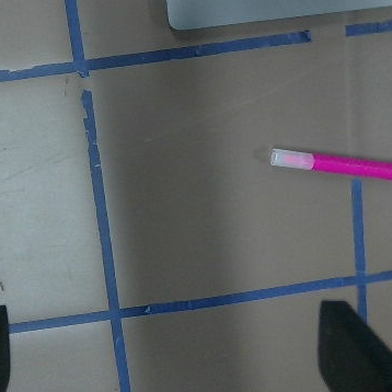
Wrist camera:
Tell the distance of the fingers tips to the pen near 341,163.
approx. 35.7 cm
